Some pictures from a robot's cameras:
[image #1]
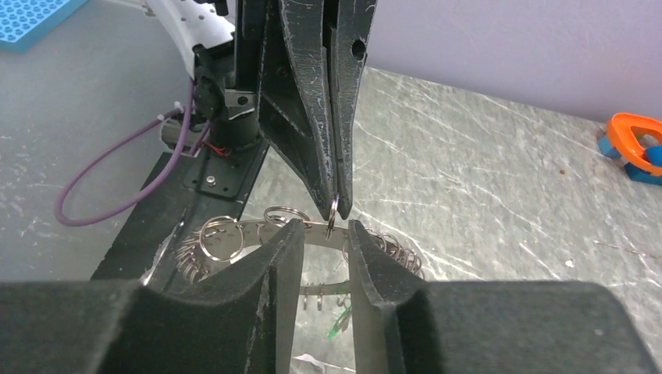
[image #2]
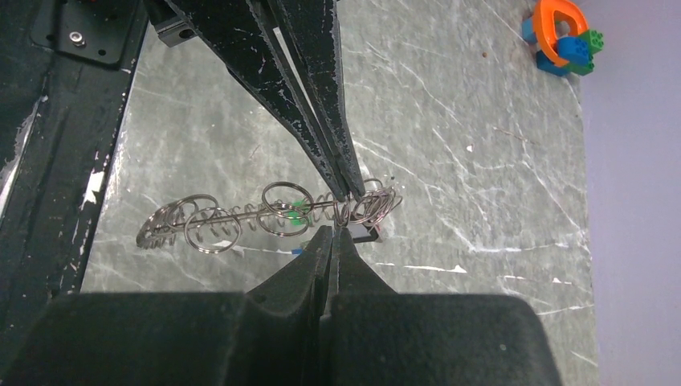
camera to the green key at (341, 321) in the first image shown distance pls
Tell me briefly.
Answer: Close to 35.2 centimeters.
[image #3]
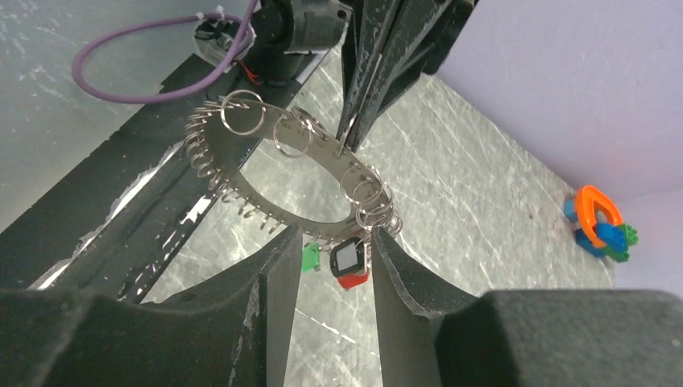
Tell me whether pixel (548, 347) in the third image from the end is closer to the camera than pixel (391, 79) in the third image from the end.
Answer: Yes.
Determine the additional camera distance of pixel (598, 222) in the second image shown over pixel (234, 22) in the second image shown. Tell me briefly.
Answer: 50.5 centimeters behind.
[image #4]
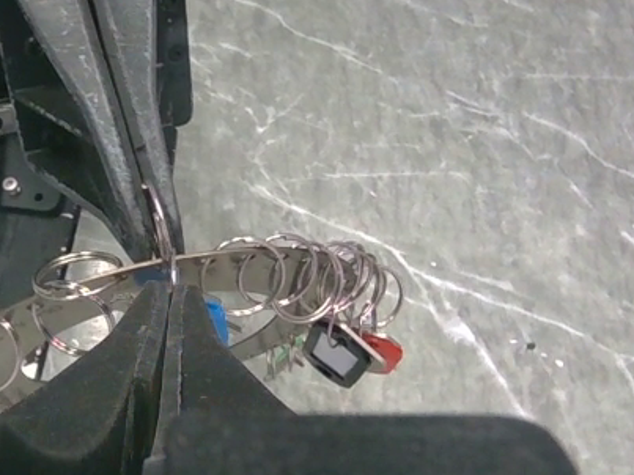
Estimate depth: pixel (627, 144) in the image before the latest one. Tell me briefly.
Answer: Looks like 67.5 centimeters.
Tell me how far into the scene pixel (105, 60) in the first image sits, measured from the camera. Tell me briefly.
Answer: About 53.7 centimeters from the camera.
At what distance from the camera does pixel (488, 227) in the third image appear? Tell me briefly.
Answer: Roughly 57.4 centimeters from the viewpoint.
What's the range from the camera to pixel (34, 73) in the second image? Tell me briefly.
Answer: The depth is 31.1 centimeters.
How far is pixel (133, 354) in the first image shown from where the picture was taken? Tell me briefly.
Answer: Approximately 3.4 centimeters.
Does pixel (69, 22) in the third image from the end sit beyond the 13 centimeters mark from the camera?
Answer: Yes.
